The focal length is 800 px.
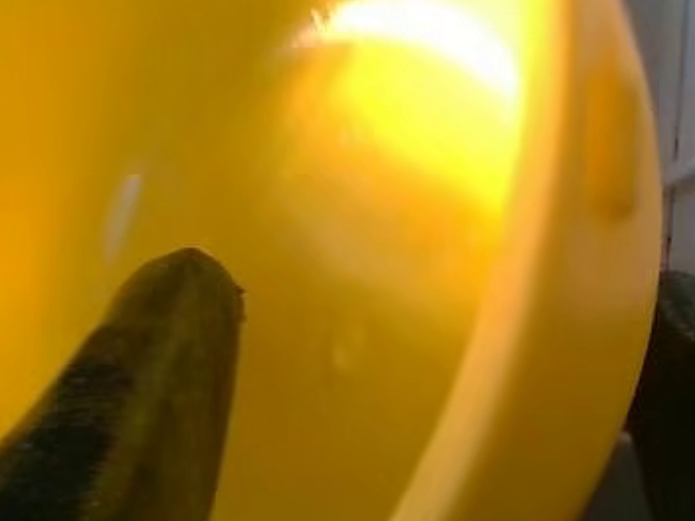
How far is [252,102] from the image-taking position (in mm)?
150

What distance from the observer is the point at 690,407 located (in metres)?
0.074

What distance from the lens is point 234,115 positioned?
0.500 feet

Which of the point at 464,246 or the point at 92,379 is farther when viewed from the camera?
the point at 464,246

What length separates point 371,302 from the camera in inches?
5.12

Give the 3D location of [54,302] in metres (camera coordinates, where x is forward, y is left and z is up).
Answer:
(0.158, 0.057, -0.008)

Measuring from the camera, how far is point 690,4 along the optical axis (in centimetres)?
38.5

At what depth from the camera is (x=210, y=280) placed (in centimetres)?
9.5

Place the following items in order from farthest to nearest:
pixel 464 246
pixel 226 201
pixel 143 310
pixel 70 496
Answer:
pixel 226 201, pixel 464 246, pixel 143 310, pixel 70 496

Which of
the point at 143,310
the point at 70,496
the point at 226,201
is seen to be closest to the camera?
the point at 70,496

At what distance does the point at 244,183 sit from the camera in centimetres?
15.0

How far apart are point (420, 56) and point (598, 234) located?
7.6 cm

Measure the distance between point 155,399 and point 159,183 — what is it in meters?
0.100

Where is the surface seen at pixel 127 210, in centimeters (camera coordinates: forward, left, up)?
(16.2, 4.4, 1.0)

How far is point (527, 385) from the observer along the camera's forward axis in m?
0.057

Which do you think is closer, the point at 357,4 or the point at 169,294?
the point at 169,294

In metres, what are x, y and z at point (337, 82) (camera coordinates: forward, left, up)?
(0.139, 0.002, 0.031)

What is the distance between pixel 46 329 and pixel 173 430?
0.098 m

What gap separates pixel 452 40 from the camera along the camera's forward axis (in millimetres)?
125

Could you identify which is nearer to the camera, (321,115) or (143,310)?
(143,310)

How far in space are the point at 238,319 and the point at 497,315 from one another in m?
0.054

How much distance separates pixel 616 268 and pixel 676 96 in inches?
14.92

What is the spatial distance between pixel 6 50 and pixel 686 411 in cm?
13.2
